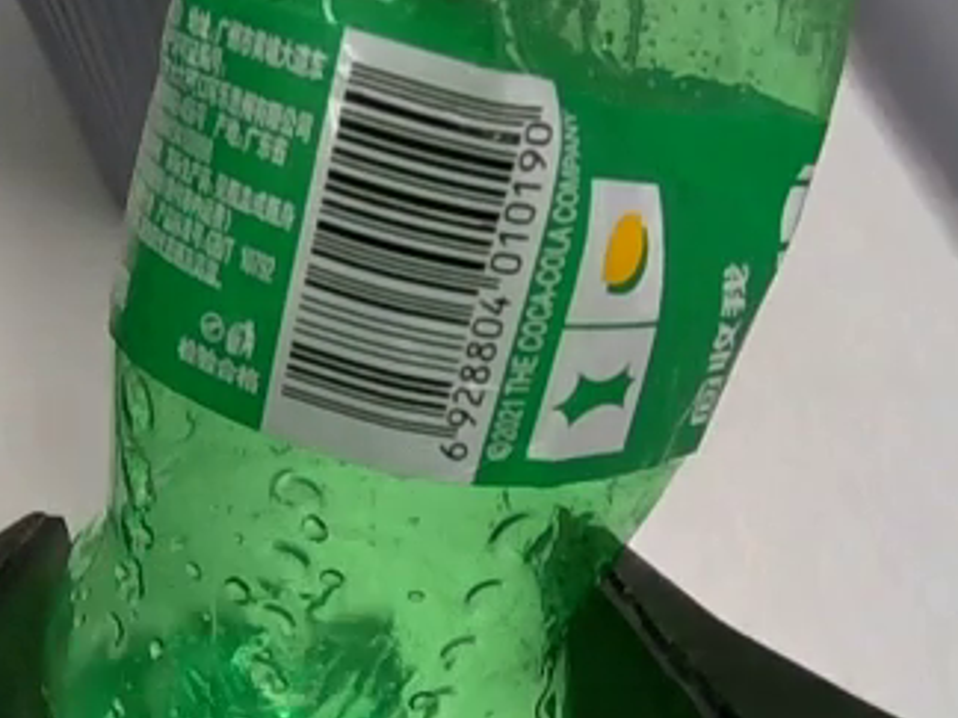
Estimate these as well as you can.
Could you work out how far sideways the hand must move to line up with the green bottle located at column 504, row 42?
0.7 in to the right

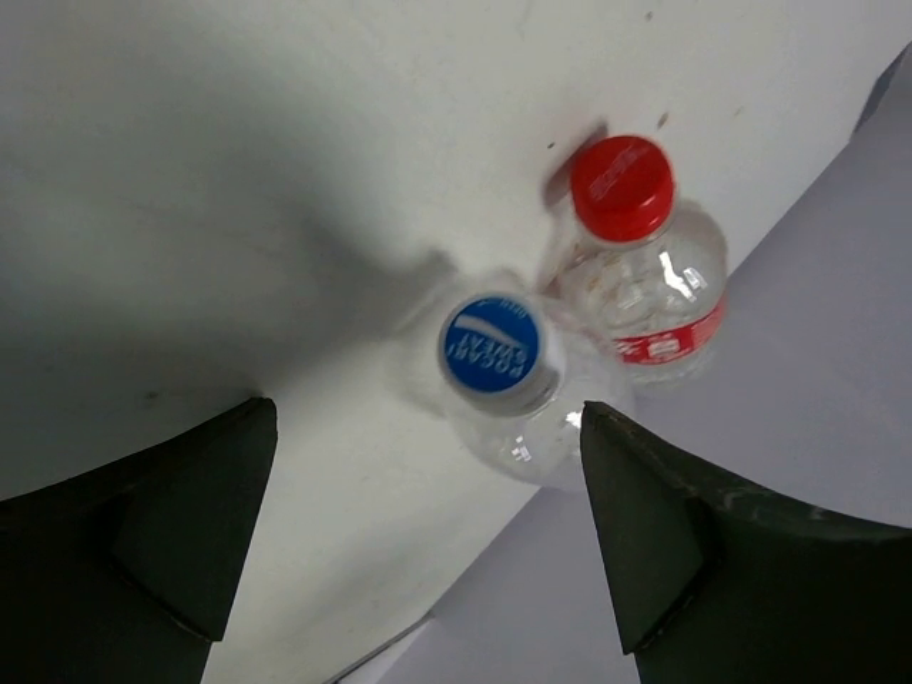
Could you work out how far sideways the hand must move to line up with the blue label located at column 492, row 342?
0.7 in to the right

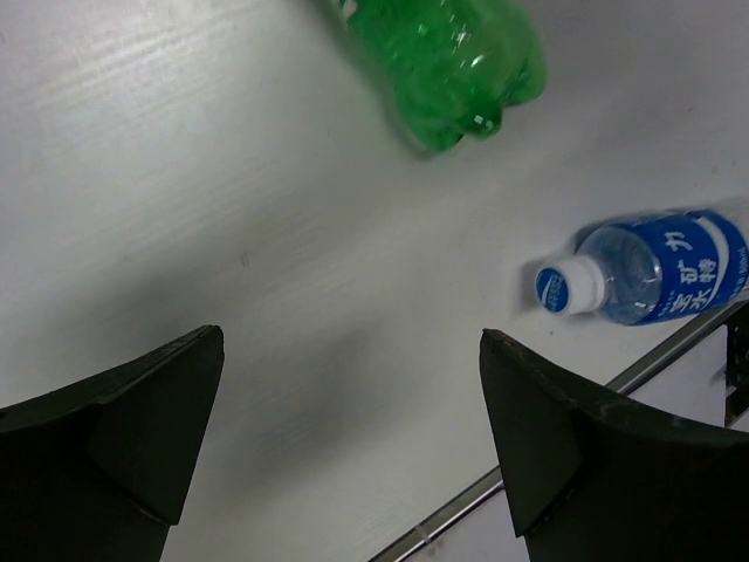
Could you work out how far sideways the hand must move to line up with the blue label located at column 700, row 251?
7.2 in to the right

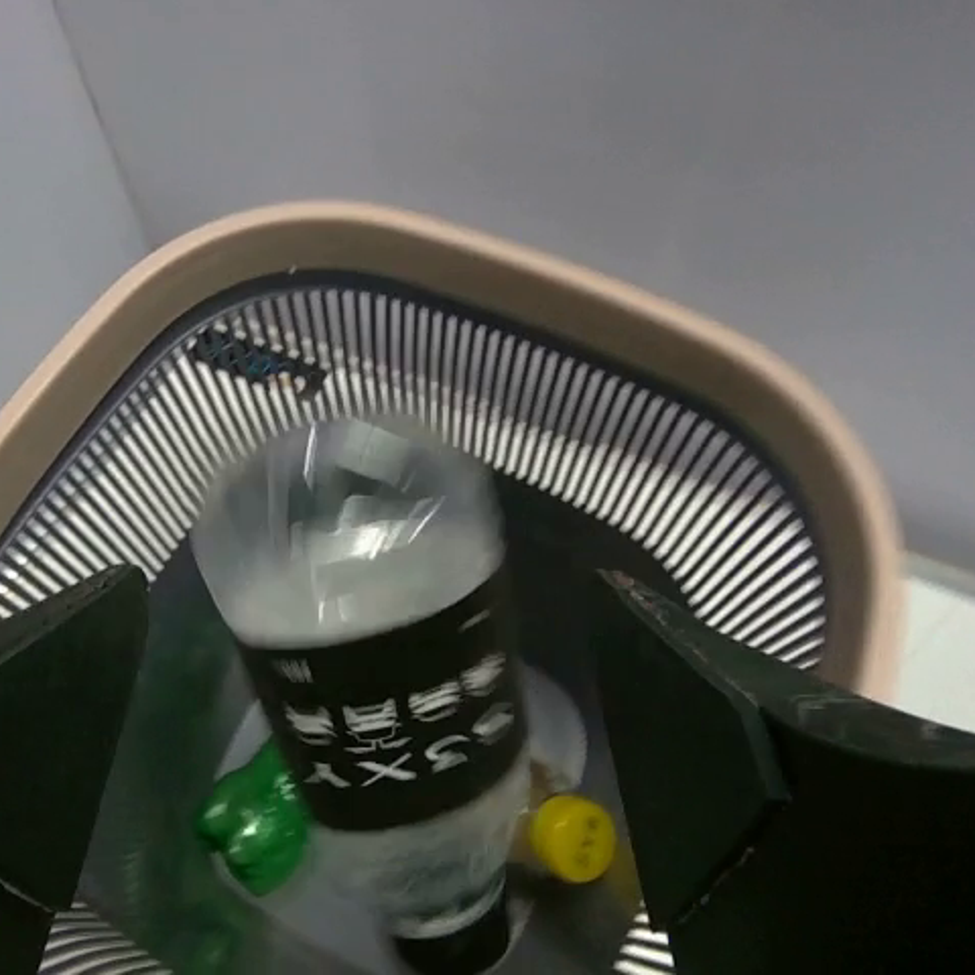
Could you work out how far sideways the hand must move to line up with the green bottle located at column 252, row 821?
2.9 in to the left

